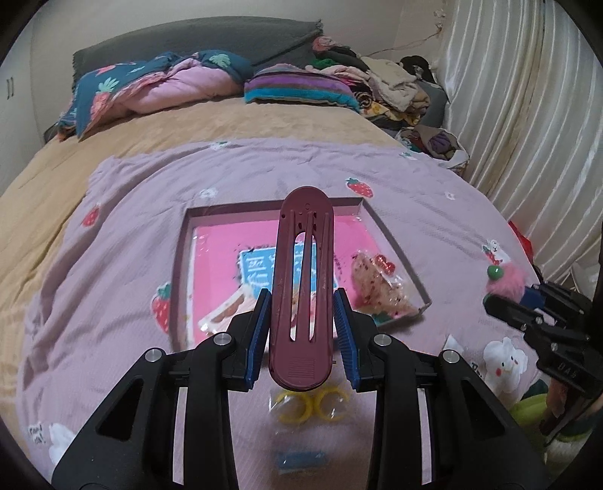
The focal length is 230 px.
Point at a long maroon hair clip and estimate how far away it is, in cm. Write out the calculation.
Pixel: (303, 271)
Opposite edges: (272, 288), (333, 289)
Size in the image = √((333 - 272)² + (289 - 288)²) = 61 px
Real size ≈ 3.1 cm
Distance from the camera = focal length · real size / size in the image = 230 · 3.1 / 61 = 11.7 cm
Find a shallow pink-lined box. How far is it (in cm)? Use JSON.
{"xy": [181, 256], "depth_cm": 27.8}
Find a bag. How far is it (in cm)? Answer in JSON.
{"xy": [309, 405], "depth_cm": 18.6}
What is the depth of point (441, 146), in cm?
131.3
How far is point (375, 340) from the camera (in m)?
0.08
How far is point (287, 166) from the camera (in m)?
0.51
